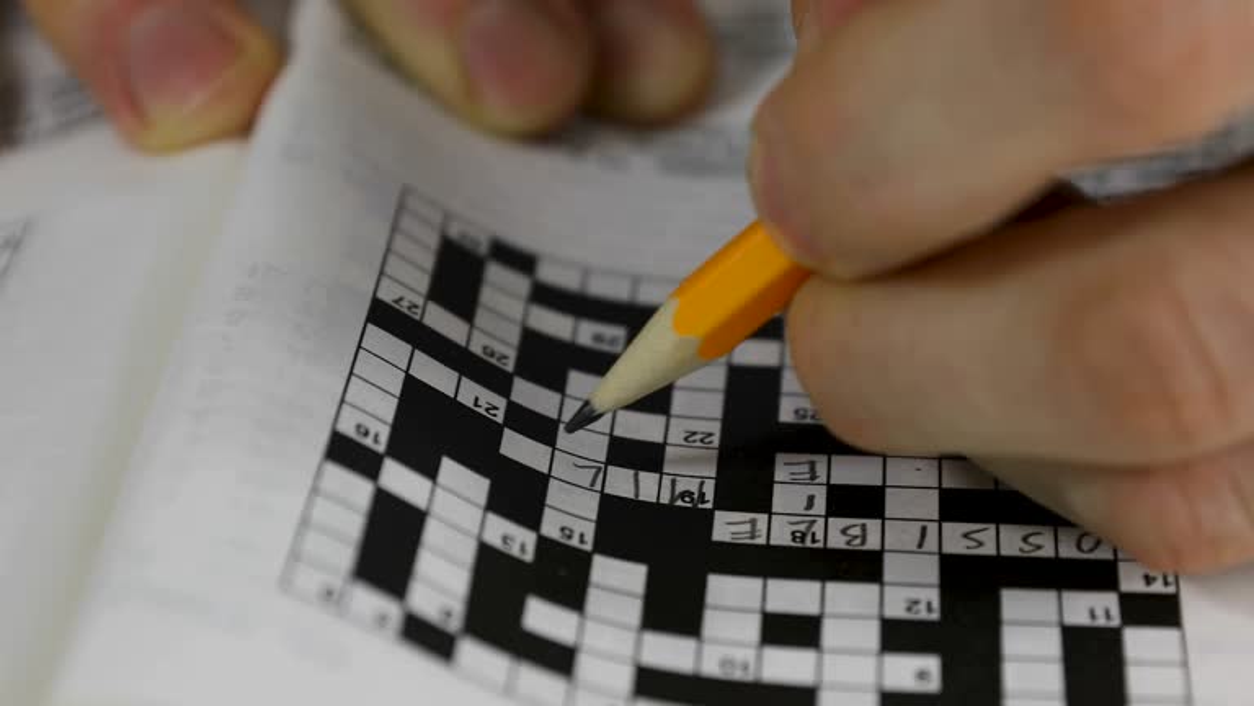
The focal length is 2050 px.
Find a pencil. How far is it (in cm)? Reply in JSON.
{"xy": [727, 314], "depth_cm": 19.8}
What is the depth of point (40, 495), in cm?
20.1
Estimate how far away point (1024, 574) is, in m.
0.201
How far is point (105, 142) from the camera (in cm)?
24.9
